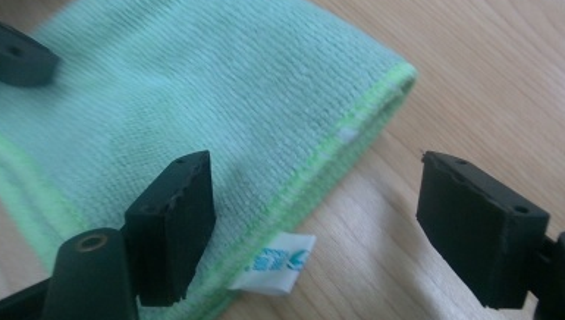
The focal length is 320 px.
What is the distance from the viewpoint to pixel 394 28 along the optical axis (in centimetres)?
14.7

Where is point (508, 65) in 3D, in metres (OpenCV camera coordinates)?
(0.099, -0.042, 0.136)

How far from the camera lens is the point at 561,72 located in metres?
0.134

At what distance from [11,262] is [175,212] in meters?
0.094

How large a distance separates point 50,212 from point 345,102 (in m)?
0.088

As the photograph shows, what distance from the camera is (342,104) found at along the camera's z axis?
89 mm

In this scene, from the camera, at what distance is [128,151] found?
0.097 metres

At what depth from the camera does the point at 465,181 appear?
75 mm

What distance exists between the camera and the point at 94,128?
0.329ft

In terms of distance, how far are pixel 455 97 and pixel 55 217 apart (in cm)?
14.9

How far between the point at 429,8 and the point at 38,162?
17.2 centimetres

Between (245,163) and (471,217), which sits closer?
(471,217)

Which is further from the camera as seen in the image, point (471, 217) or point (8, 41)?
point (8, 41)

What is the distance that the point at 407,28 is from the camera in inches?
5.78

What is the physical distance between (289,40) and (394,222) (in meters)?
0.072

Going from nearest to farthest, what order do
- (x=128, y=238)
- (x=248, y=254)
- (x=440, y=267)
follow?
(x=128, y=238) → (x=248, y=254) → (x=440, y=267)

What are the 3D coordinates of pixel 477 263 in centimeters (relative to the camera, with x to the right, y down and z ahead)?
(4.4, 2.3, 7.1)

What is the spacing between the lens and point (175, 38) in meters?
0.108

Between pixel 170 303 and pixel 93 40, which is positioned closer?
pixel 170 303

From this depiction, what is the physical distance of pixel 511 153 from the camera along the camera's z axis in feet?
0.398

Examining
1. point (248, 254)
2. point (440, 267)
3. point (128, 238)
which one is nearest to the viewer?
point (128, 238)

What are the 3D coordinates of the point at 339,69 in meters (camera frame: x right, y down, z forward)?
(0.016, -0.026, 0.090)

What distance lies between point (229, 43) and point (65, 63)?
70 millimetres
